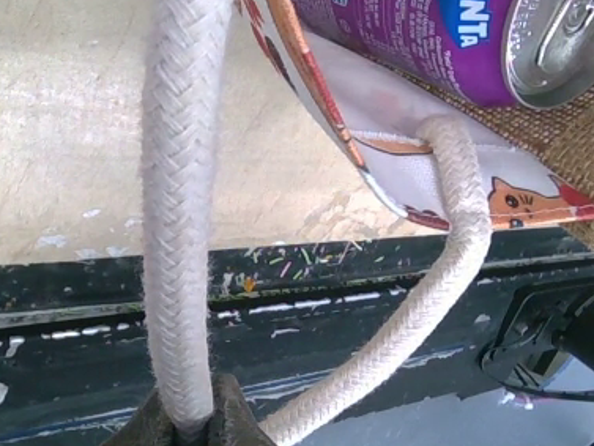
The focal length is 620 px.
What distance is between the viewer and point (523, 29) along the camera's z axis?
0.171 metres

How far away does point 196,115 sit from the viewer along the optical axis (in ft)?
0.236

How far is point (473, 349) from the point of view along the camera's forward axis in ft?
1.610

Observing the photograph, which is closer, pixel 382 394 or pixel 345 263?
pixel 345 263

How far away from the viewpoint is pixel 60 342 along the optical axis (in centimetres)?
28.0

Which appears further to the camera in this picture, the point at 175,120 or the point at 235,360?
the point at 235,360

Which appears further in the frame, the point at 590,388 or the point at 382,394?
the point at 590,388

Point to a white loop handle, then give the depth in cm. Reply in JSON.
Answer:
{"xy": [181, 185], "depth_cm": 7.6}

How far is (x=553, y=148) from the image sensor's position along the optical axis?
0.625 ft

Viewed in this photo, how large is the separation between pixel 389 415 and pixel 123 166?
0.317 meters

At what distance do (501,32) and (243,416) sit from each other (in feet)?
0.393

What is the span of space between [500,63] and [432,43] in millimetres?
21

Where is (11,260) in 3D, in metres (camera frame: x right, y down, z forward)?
(-0.120, 0.016, 0.247)

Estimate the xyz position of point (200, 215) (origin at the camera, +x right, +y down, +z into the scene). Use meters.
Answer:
(-0.013, -0.001, 0.080)

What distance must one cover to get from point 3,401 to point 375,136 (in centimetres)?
22.6

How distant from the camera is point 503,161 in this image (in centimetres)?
17.7

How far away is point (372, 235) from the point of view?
36.7cm

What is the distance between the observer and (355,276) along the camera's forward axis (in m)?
0.387
